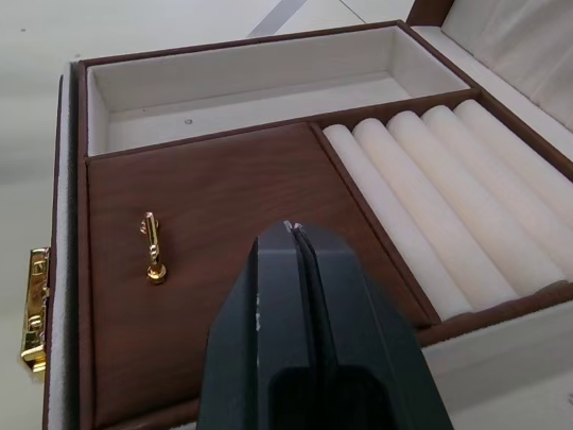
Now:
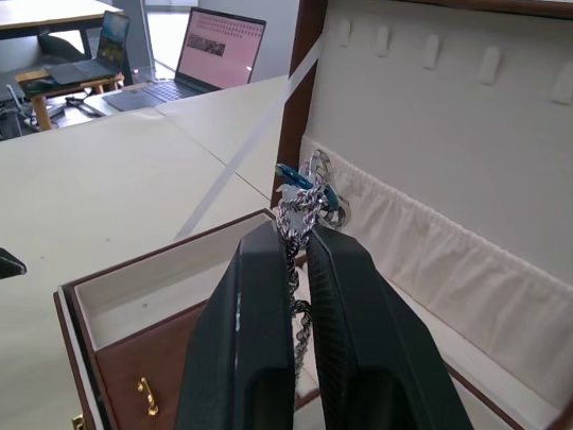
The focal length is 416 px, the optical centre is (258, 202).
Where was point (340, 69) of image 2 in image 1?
out of view
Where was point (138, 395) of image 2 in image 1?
[137, 240]
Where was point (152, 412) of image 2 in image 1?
[154, 274]
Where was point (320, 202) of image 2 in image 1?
moved
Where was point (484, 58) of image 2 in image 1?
out of view
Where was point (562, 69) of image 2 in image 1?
out of view
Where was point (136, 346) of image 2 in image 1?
[154, 163]
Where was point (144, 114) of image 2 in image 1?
out of view
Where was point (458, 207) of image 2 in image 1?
out of view
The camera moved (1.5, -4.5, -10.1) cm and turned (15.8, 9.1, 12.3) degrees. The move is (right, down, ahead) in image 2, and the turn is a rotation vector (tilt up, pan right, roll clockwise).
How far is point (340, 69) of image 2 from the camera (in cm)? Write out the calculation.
In image 1: out of view, so can't triangulate
Depth by eye ≈ 28.0 cm
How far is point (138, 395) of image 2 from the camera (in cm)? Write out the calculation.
In image 1: (137, 240)
Lens distortion: small
With the camera's turn undone = (137, 240) rotated by (-15.8, -9.1, -12.3) degrees = (75, 405)
Disparity in x = 75 - 138 = -63 px
Pixels from centre = 75 - 258 = -183 px
Depth = (focal length * move right - pixels from centre * move ahead) / disparity = (416 * 1.5 - (-183) * (-10.1)) / (-63) = (624 - 1848.3) / (-63) = -1224.3 / (-63) = 19.4 cm
